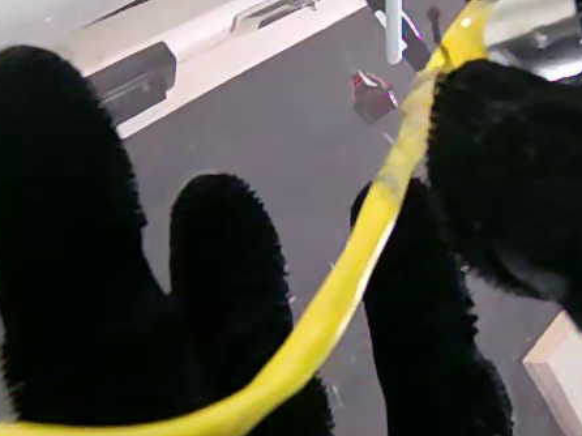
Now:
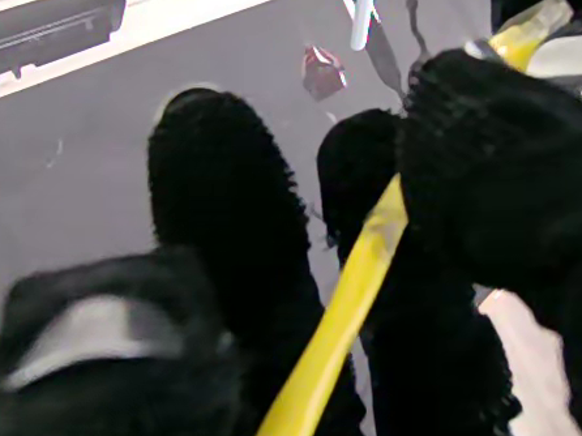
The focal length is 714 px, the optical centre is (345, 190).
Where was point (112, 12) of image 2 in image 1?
[165, 71]
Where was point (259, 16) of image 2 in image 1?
[302, 52]
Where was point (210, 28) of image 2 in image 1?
[258, 71]
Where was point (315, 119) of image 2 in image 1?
[372, 142]
